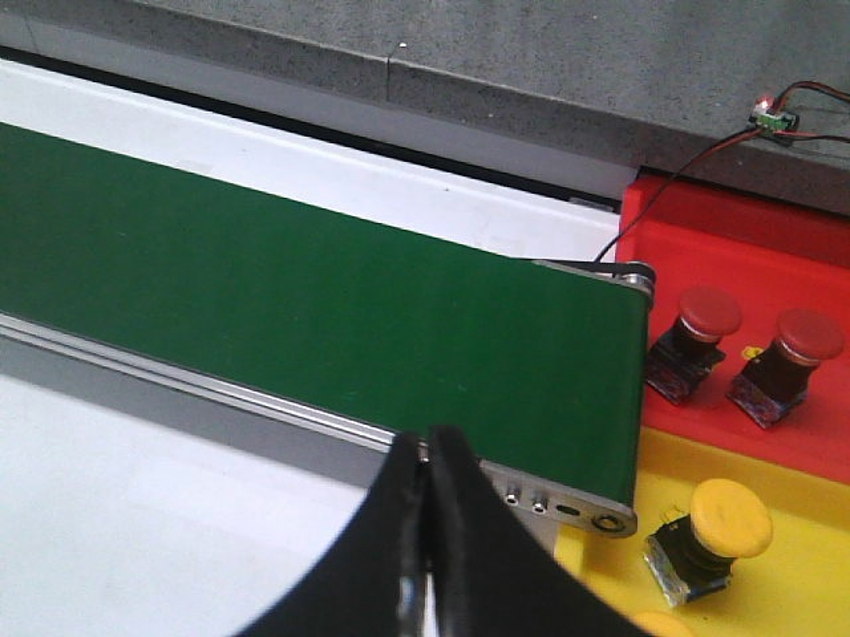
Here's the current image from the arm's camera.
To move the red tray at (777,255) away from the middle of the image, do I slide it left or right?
right
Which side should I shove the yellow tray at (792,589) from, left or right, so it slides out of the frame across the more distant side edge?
right
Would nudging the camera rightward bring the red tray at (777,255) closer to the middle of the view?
yes
